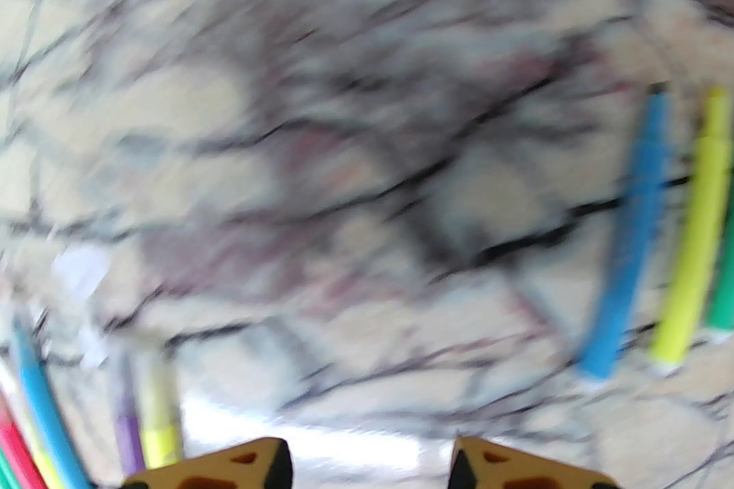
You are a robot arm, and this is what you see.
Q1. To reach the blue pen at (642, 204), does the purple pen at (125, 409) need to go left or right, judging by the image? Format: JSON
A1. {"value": "right"}

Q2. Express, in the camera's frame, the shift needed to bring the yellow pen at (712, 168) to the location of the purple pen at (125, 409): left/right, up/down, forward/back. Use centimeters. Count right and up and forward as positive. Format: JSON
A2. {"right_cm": -25.0, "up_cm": -11.0, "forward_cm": 2.8}

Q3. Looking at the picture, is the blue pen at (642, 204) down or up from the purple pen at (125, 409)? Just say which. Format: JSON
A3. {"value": "up"}

